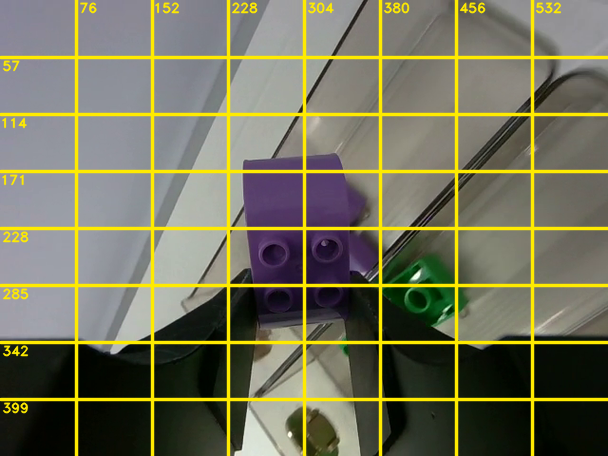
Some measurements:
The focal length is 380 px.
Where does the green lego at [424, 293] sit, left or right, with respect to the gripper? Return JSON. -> {"answer": "right"}
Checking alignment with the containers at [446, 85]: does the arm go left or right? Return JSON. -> {"answer": "right"}
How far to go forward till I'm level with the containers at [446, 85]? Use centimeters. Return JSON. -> {"answer_cm": 9.9}
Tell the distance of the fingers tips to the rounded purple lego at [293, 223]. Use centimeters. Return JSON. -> {"answer_cm": 4.0}
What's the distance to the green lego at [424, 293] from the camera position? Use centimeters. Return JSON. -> {"answer_cm": 18.8}
